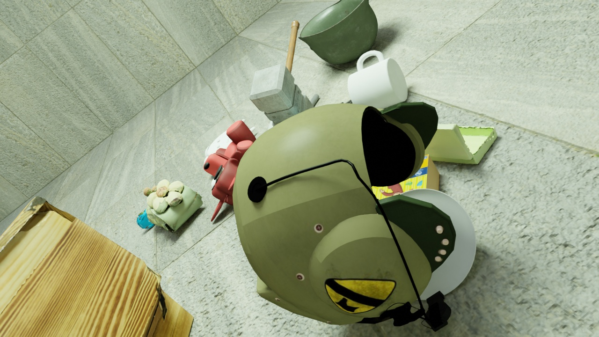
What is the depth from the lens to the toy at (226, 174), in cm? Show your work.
Opposite edges: (245, 123), (211, 221)
Real span parallel to the image plane ~ 23.5 cm
Span in pixels = sqrt((245 - 211)**2 + (221 - 123)**2) = 104 px
Focal length ~ 430 px
Distance = focal length * real span / span in pixels = 430 * 23.5 / 104 = 97.2 cm
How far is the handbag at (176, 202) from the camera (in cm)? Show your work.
Opposite edges: (146, 203), (202, 203)
Real span parallel to the image plane ~ 13.8 cm
Span in pixels = 202 - 146 = 56 px
Distance = focal length * real span / span in pixels = 430 * 13.8 / 56 = 106.0 cm
